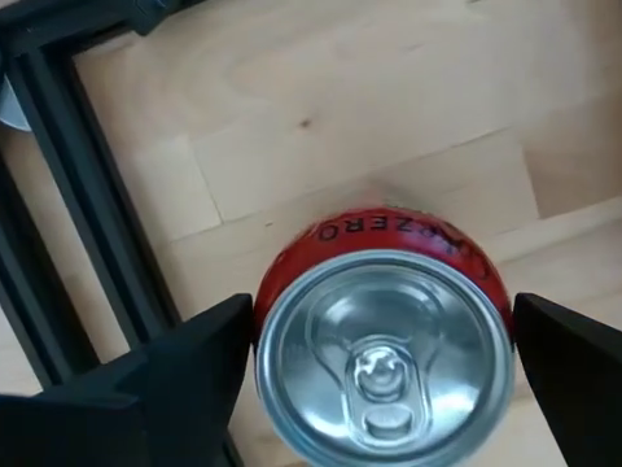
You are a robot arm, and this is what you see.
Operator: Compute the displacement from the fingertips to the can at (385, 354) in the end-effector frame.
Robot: right 0.0 centimetres / down 0.3 centimetres / back 1.6 centimetres
